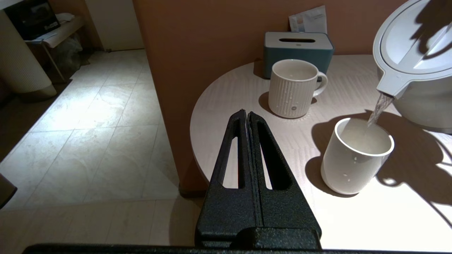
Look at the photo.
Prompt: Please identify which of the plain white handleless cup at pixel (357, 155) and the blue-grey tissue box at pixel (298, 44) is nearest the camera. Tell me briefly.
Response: Going with the plain white handleless cup.

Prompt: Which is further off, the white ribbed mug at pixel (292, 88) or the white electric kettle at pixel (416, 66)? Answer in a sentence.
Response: The white ribbed mug is more distant.

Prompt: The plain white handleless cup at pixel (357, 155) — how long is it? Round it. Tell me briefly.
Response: Best guess, 11 cm.

